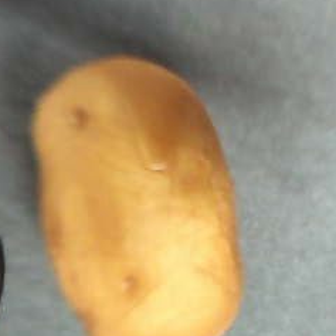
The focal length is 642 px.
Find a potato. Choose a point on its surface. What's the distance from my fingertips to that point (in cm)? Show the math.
Where the fingertips would meet: pixel (222, 256), depth ≈ 13.3 cm
Potato: pixel (139, 210), depth ≈ 17.4 cm
Forward = object depth - fingertip depth = 17.4 - 13.3 = 4.1 cm
Right of the fingertips ≈ -2.3 cm
Down from the fingertips ≈ -0.4 cm
Distance = sqrt(forward^2 + right^2 + down^2) = sqrt(4.1^2 + (-2.3)^2 + (-0.4)^2) = 4.7 cm
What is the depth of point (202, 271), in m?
0.181
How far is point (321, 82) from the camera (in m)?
0.225
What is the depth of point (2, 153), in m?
0.222
